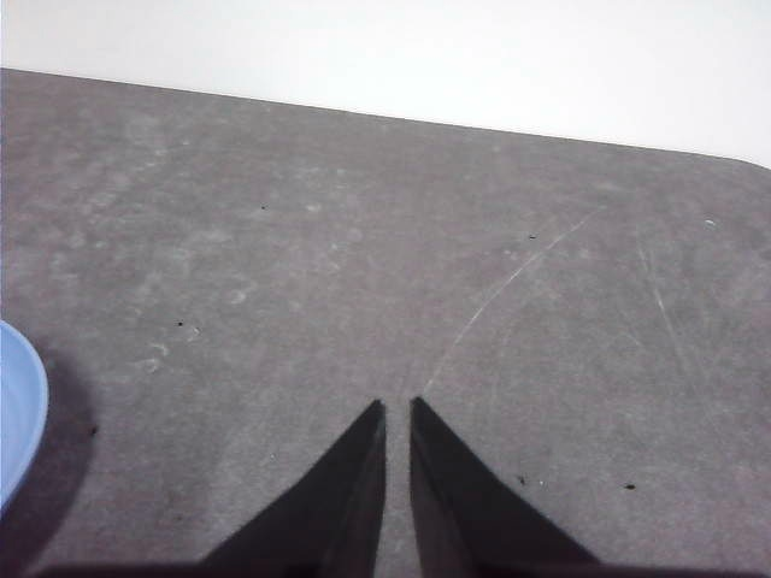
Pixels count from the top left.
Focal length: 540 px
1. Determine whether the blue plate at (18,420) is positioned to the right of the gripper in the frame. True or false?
False
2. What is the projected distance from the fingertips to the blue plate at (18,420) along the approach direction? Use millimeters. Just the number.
98
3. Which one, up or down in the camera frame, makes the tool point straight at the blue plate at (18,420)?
down
